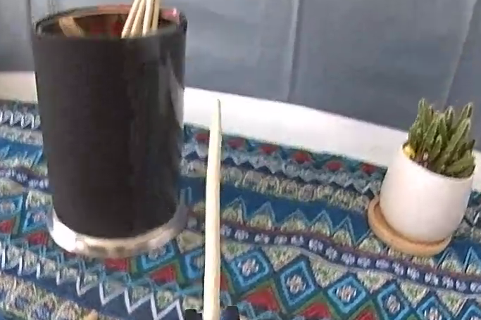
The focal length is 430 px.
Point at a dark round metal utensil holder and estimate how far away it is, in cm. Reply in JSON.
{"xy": [110, 95], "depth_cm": 25.3}
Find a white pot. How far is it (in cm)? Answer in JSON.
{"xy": [423, 206], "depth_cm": 31.4}
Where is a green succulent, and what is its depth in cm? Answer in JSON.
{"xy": [439, 142], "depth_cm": 30.5}
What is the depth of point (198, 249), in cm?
33.3
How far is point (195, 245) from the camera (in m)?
0.336
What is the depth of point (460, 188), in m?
0.298
